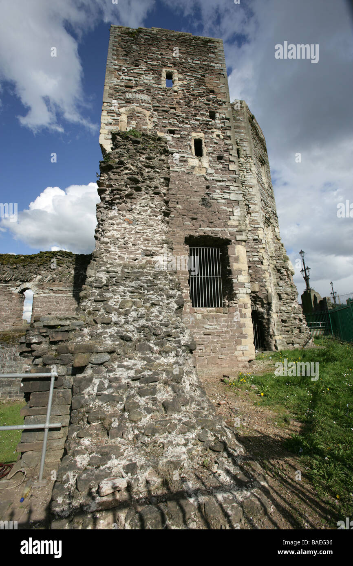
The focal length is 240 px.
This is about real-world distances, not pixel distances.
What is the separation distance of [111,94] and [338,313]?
48.9 ft

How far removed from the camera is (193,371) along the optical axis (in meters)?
4.29

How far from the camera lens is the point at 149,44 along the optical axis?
34.7 ft

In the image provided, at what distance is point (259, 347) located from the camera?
404 inches

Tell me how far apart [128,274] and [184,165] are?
6.25 m

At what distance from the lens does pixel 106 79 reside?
9.72 meters

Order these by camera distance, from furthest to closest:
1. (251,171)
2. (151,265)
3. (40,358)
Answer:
(251,171), (151,265), (40,358)

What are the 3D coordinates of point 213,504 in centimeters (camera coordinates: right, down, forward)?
(37, 219, 238)

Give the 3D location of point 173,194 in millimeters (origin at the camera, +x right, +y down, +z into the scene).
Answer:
(-113, -3267, 8953)

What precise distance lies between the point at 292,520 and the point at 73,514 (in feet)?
7.23

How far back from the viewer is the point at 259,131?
13.8 metres

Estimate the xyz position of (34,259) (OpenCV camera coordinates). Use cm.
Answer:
(-679, -110, 1159)

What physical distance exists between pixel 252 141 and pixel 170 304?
11615mm

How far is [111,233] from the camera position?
18.6 feet

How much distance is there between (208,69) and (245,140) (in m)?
3.39

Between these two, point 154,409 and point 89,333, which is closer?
point 154,409

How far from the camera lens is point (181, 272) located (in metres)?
8.46

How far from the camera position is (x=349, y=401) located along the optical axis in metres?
5.00

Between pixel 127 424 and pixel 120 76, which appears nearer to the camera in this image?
pixel 127 424

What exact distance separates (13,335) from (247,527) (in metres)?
10.1

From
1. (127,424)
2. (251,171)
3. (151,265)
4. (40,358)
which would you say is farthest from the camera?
(251,171)

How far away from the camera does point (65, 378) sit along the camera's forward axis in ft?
13.1

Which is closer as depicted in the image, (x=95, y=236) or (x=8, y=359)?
(x=95, y=236)
